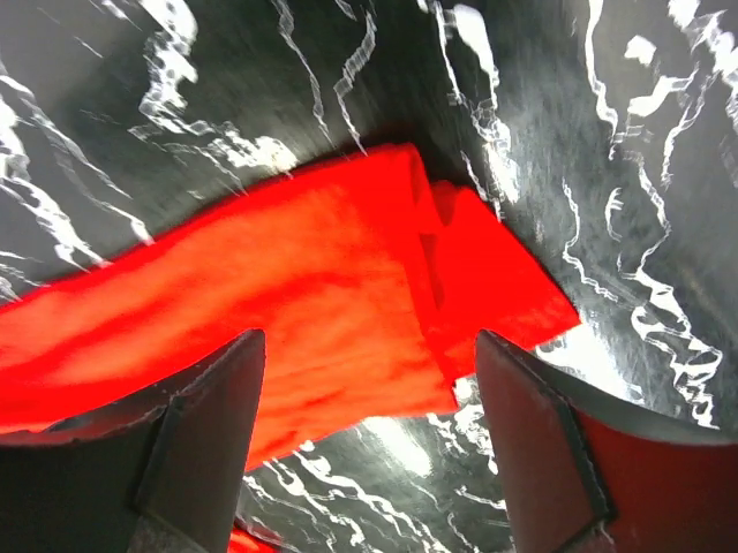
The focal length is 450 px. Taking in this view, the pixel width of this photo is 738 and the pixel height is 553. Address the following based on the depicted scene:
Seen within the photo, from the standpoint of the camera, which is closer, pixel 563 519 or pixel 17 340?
pixel 563 519

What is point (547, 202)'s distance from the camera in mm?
216

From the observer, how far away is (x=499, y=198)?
0.217m

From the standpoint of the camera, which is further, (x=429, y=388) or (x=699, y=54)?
(x=429, y=388)

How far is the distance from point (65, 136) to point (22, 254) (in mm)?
93

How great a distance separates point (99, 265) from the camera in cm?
26.7

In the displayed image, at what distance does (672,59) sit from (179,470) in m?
0.218

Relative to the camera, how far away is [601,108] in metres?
0.189

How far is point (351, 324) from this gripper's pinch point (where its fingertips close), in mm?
100

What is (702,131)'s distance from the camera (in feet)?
0.624

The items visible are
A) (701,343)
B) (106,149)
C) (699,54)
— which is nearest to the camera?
(699,54)

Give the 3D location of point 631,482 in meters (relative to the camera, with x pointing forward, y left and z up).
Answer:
(0.061, -0.035, -0.028)

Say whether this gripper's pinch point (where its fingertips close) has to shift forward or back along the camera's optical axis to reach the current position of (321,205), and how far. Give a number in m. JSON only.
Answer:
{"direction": "forward", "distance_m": 0.064}

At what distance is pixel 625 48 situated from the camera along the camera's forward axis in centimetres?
17.5

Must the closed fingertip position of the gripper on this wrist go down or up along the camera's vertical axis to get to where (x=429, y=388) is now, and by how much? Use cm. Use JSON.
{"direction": "down", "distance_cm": 4.9}

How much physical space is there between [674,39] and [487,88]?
0.233ft

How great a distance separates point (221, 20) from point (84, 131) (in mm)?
93

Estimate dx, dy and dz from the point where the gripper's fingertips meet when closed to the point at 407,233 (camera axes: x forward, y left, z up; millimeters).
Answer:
(65, -18, 42)

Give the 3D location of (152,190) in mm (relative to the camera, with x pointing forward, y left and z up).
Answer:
(234, 115, 47)

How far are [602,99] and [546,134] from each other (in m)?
0.025

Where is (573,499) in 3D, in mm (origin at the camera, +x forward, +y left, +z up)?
(79, -35, -39)

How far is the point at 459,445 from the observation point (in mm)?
338

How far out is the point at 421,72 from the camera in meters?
0.187

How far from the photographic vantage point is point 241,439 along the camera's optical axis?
0.408ft

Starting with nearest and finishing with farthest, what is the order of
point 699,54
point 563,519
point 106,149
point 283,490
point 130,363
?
point 563,519 < point 699,54 < point 106,149 < point 130,363 < point 283,490

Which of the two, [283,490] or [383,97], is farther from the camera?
[283,490]

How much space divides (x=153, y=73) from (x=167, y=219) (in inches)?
2.97
